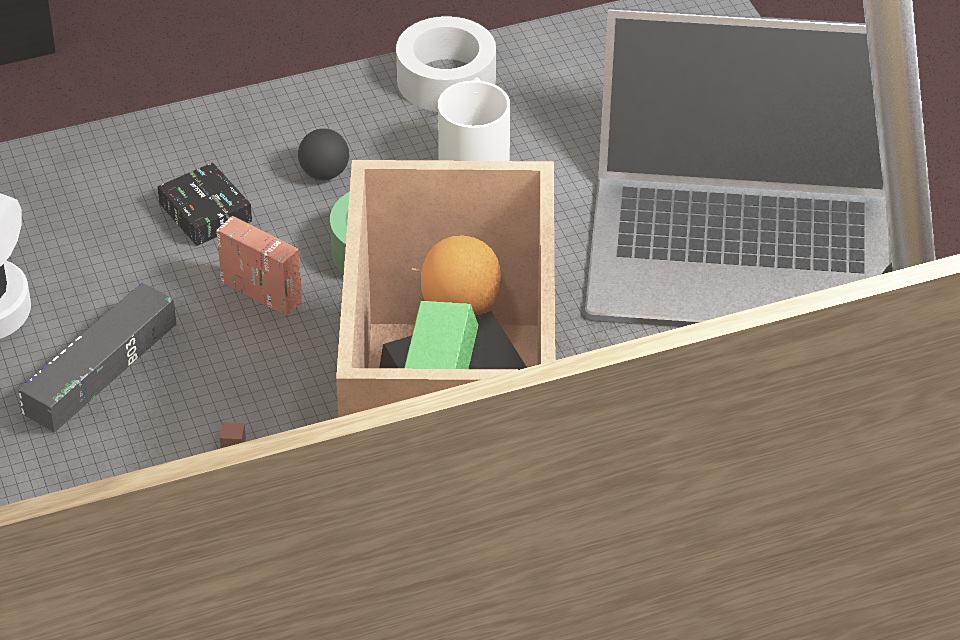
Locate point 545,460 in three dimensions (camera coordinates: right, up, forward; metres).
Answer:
(0.054, -0.117, 2.232)

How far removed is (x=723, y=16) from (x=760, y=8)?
1.831m

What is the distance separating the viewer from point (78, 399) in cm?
271.2

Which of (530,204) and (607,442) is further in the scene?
(530,204)

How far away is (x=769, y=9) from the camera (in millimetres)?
4664

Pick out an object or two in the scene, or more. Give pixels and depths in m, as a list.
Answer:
- box (97,357): 2.724 m
- mug (474,122): 2.981 m

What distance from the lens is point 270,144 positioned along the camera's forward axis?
9.883 feet

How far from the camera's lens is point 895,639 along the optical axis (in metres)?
2.604

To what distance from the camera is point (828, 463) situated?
2372 mm

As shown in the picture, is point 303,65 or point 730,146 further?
point 303,65

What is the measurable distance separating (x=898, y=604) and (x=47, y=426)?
86.2 centimetres

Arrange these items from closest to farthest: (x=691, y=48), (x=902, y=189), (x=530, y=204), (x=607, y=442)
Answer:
1. (x=607, y=442)
2. (x=902, y=189)
3. (x=530, y=204)
4. (x=691, y=48)

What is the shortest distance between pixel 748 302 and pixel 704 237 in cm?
10.7

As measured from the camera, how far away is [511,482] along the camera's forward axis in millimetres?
2236

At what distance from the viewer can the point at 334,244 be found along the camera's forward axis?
9.356 ft

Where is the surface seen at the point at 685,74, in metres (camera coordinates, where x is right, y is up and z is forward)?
(0.221, 0.264, 2.893)

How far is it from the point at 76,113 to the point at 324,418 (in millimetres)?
1881

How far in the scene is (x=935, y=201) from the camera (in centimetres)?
431.5
